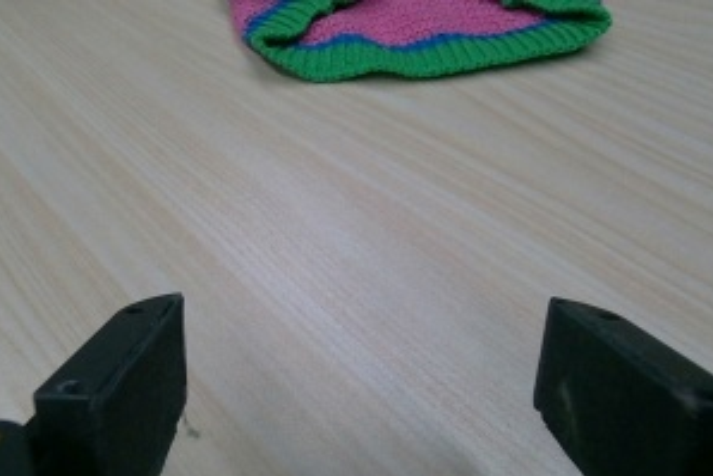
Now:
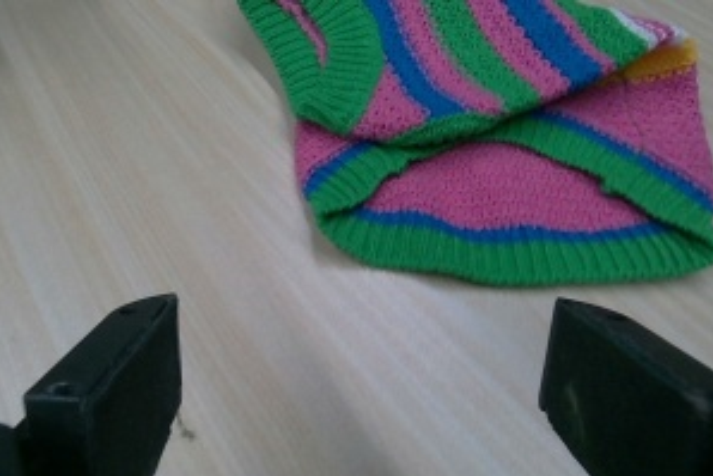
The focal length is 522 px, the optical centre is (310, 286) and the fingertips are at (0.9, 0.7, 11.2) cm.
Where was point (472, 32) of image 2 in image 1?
out of view
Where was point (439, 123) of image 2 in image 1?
out of view
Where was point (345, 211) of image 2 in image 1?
[283, 41]
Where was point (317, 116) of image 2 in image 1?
out of view
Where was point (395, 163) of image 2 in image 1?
[322, 4]
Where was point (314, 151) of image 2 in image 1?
[248, 8]
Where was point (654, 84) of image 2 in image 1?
out of view
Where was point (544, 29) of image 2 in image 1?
out of view
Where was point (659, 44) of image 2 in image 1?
out of view
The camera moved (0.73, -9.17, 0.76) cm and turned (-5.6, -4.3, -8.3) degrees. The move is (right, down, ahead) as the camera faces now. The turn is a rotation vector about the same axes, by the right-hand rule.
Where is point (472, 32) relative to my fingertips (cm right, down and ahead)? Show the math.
Same point in image 1: out of view, so can't triangulate
Depth by eye ≈ 21.5 cm
Right of the camera = (x - centre x) * depth / focal length = (472 - 310) * 21.5 / 522 = 6.7 cm
Down from the camera = (y - centre y) * depth / focal length = (32 - 286) * 21.5 / 522 = -10.5 cm
Offset = (right, down, depth) - fingertips = (6.7, -10.5, 21.5) - (0.9, 0.7, 11.2) = (5.8, -11.2, 10.3) cm
If I closed now, would that point be between the fingertips? no
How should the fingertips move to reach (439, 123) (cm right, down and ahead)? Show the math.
Same point in image 1: out of view, so can't triangulate
Depth by eye ≈ 19.4 cm
Right of the camera = (x - centre x) * depth / focal length = (439 - 310) * 19.4 / 522 = 4.8 cm
Down from the camera = (y - centre y) * depth / focal length = (123 - 286) * 19.4 / 522 = -6.1 cm
Offset = (right, down, depth) - fingertips = (4.8, -6.1, 19.4) - (0.9, 0.7, 11.2) = (3.9, -6.8, 8.2) cm
If I closed now, would that point be between the fingertips? no
